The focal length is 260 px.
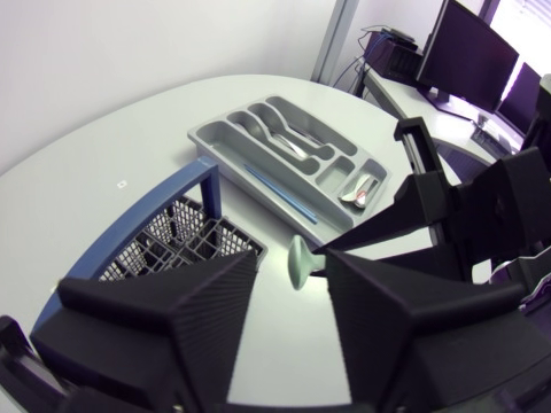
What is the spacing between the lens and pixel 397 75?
3.586 feet

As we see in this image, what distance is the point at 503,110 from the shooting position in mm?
1118

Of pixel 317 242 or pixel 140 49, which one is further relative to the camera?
pixel 140 49

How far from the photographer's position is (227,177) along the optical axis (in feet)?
1.55

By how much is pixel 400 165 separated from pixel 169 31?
0.72m

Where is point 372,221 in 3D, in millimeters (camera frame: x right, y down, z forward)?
(55, 9, 141)

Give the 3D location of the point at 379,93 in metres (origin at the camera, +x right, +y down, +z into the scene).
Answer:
(0.500, -0.543, 1.101)

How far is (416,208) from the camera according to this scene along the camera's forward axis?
12.8 centimetres

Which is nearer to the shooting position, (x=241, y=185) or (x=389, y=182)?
(x=241, y=185)

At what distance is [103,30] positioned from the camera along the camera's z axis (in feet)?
1.28

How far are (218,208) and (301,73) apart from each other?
1115 mm

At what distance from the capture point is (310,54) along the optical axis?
1098 mm

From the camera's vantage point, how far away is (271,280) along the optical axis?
0.38 metres

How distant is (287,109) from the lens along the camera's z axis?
2.036 ft

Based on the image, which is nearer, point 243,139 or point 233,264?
point 233,264

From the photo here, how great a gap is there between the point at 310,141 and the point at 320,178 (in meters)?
0.12

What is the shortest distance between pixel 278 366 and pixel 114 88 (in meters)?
0.70

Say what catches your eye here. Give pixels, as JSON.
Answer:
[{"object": "drawer organizer", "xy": [209, 135]}]
